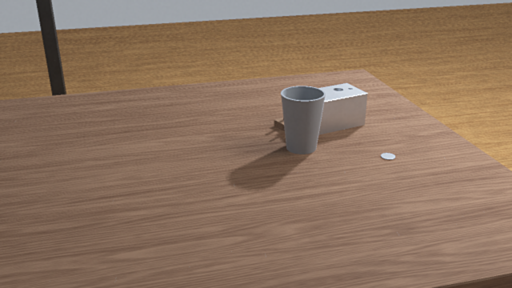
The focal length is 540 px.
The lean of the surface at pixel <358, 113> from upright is 0 degrees.
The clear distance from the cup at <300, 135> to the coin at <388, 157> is 11.5 cm.
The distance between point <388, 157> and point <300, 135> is 16.1 cm.
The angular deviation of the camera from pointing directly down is 65 degrees.
